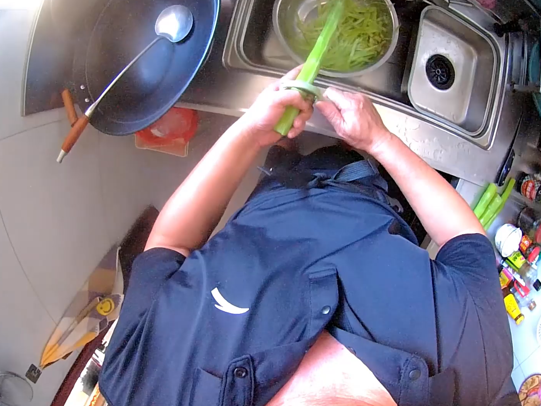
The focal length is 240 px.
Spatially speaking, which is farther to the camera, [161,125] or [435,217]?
[161,125]

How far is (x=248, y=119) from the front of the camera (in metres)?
0.329

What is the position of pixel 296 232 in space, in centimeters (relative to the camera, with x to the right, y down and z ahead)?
(3.0, 3.4, 27.3)

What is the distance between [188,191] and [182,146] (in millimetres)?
441

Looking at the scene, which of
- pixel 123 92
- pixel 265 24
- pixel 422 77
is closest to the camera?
pixel 123 92

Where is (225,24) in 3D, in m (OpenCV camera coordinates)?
(-0.111, -0.402, 0.422)

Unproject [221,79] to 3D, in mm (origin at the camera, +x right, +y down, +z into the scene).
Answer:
(-116, -278, 480)

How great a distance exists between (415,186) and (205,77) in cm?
48.0

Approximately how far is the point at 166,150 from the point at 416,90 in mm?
803

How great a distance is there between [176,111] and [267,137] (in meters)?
0.393

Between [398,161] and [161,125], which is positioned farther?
[161,125]

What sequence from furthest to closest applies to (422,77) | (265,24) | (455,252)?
(265,24), (422,77), (455,252)

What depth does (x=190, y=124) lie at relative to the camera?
0.631 metres

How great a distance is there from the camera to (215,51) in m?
0.447

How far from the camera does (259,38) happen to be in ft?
1.907

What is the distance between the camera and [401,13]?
0.414 metres

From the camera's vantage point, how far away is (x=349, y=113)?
1.087 feet

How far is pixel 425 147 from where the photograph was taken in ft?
1.540

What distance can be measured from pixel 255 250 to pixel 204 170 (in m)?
0.158

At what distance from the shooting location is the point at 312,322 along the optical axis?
0.183 metres

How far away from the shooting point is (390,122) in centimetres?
45.9

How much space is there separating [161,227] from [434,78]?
776 millimetres
